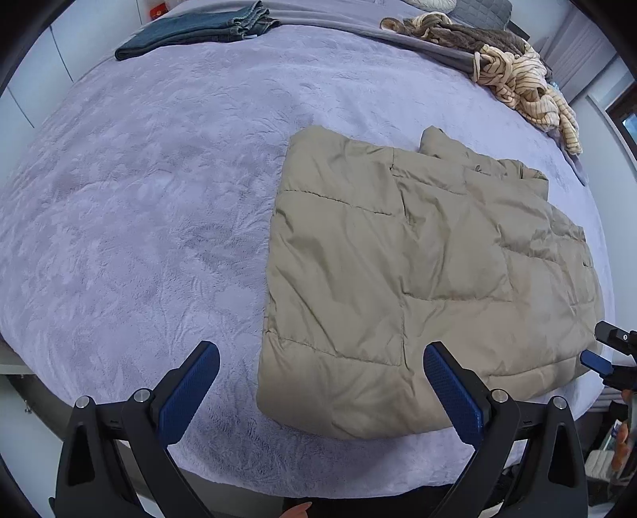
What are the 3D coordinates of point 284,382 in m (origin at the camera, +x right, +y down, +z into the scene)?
(-0.021, 0.066, 0.136)

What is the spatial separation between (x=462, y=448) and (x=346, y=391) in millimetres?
170

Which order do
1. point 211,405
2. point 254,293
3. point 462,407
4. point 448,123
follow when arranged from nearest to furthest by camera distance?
point 462,407 → point 211,405 → point 254,293 → point 448,123

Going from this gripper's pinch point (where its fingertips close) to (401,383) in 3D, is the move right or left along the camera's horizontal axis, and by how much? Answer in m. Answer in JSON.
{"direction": "right", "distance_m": 0.055}

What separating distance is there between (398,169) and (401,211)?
0.173 ft

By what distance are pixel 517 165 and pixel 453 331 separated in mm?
359

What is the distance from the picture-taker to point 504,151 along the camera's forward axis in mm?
351

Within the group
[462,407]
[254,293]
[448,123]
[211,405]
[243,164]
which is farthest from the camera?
[448,123]

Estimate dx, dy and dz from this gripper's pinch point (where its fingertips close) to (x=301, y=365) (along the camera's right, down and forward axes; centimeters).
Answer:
(-1.1, 2.2, 1.1)

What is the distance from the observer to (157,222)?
8.34 inches

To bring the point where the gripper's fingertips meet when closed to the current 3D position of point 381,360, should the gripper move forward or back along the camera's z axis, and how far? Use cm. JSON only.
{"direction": "forward", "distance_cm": 2.3}

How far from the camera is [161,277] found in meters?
0.19

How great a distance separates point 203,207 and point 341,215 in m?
0.14

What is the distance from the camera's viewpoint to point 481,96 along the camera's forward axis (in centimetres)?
44.4

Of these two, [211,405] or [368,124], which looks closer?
[211,405]

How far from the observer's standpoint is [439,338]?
164 millimetres

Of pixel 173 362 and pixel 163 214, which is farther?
pixel 163 214

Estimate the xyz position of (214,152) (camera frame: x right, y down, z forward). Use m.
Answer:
(-0.126, -0.142, 0.252)

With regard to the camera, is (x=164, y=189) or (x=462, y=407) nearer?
(x=462, y=407)

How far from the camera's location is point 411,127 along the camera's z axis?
299mm

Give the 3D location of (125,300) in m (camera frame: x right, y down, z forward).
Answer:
(-0.175, 0.026, 0.171)

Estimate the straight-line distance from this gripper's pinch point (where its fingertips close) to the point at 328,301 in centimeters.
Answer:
3.3

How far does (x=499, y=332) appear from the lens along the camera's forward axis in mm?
164

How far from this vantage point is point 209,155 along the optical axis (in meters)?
0.25

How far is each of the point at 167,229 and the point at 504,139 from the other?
644 mm

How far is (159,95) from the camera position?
0.875 feet

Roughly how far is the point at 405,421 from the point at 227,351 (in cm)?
14.2
